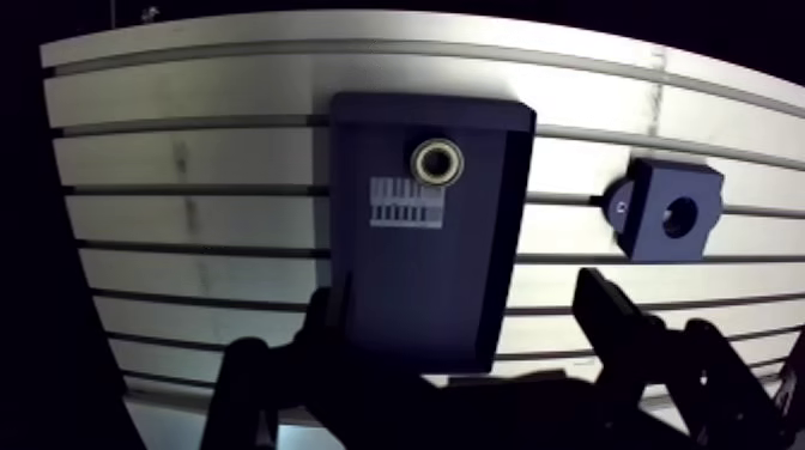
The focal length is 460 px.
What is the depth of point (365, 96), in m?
0.278
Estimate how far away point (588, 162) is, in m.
0.307
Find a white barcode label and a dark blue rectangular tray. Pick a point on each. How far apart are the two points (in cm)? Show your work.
White barcode label: at (407, 201), depth: about 31.3 cm
Dark blue rectangular tray: at (419, 287), depth: about 34.3 cm
Offset across the image: about 6.4 cm
Depth offset = 34.3 - 31.3 = 3.0 cm
Distance = sqrt(offset across the image^2 + depth offset^2) = sqrt(6.4^2 + 3.0^2) = 7.1 cm
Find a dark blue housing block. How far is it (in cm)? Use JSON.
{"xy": [671, 216], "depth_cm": 32.1}
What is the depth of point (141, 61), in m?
0.279
